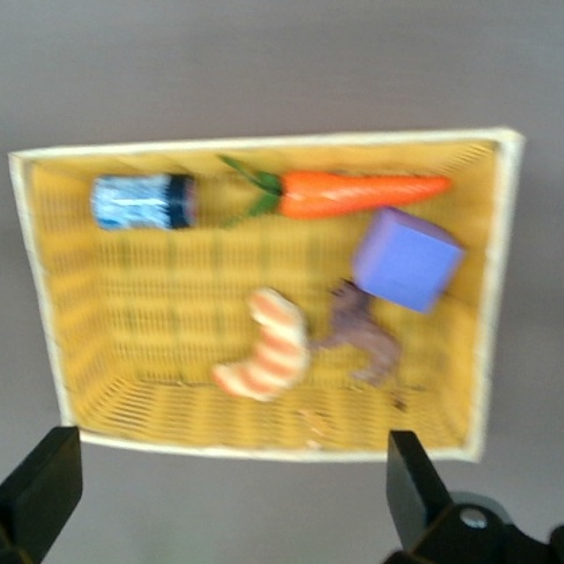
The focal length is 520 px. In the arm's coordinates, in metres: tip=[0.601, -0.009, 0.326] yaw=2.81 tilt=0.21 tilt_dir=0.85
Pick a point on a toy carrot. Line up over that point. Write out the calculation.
Toy carrot: at (296, 194)
Where the gripper would land: (285, 219)
Gap right in the picture ≈ 0.009 m
Gap up in the picture ≈ 0.022 m
Picture right, in the arm's axes = (cos(yaw), sin(yaw)) = (cos(2.81), sin(2.81)) = (-0.946, 0.326)
Picture up, in the arm's axes = (-sin(yaw), cos(yaw)) = (-0.326, -0.946)
Move = gap right * picture right + gap up * picture up = 0.009 * (-0.946, 0.326) + 0.022 * (-0.326, -0.946) = (-0.016, -0.018) m
New position = tip + move = (0.601, -0.009) + (-0.016, -0.018) = (0.585, -0.027) m
Length of the move = sqrt((-0.016)^2 + (-0.018)^2) = 0.024 m
Lined up before the move (within 0.02 m)? 0.024 >= 0.02, so no
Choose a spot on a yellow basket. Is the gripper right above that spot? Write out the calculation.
Yellow basket: at (143, 306)
Where the gripper would land: (285, 219)
Gap right in the picture ≈ -0.141 m
Gap up in the picture ≈ -0.098 m
Picture right, in the arm's axes = (cos(yaw), sin(yaw)) = (cos(2.81), sin(2.81)) = (-0.946, 0.326)
Picture up, in the arm's axes = (-sin(yaw), cos(yaw)) = (-0.326, -0.946)
Move = gap right * picture right + gap up * picture up = -0.141 * (-0.946, 0.326) + (-0.098) * (-0.326, -0.946) = (0.165, 0.047) m
New position = tip + move = (0.601, -0.009) + (0.165, 0.047) = (0.766, 0.038) m
Length of the move = sqrt(0.165^2 + 0.047^2) = 0.172 m
Lined up (within 0.02 m)? 0.172 >= 0.02, so no
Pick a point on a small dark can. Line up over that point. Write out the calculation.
Small dark can: at (126, 201)
Where the gripper would land: (285, 219)
Gap right in the picture ≈ -0.130 m
Gap up in the picture ≈ 0.018 m
Picture right, in the arm's axes = (cos(yaw), sin(yaw)) = (cos(2.81), sin(2.81)) = (-0.946, 0.326)
Picture up, in the arm's axes = (-sin(yaw), cos(yaw)) = (-0.326, -0.946)
Move = gap right * picture right + gap up * picture up = -0.130 * (-0.946, 0.326) + 0.018 * (-0.326, -0.946) = (0.117, -0.059) m
New position = tip + move = (0.601, -0.009) + (0.117, -0.059) = (0.718, -0.068) m
Length of the move = sqrt(0.117^2 + (-0.059)^2) = 0.131 m
Lined up before the move (within 0.02 m)? 0.131 >= 0.02, so no
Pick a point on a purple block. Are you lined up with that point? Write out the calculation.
Purple block: at (408, 257)
Where the gripper would land: (285, 219)
Gap right in the picture ≈ 0.099 m
Gap up in the picture ≈ -0.024 m
Picture right, in the arm's axes = (cos(yaw), sin(yaw)) = (cos(2.81), sin(2.81)) = (-0.946, 0.326)
Picture up, in the arm's axes = (-sin(yaw), cos(yaw)) = (-0.326, -0.946)
Move = gap right * picture right + gap up * picture up = 0.099 * (-0.946, 0.326) + (-0.024) * (-0.326, -0.946) = (-0.086, 0.055) m
New position = tip + move = (0.601, -0.009) + (-0.086, 0.055) = (0.515, 0.046) m
Length of the move = sqrt((-0.086)^2 + 0.055^2) = 0.102 m
Lined up (within 0.02 m)? 0.102 >= 0.02, so no
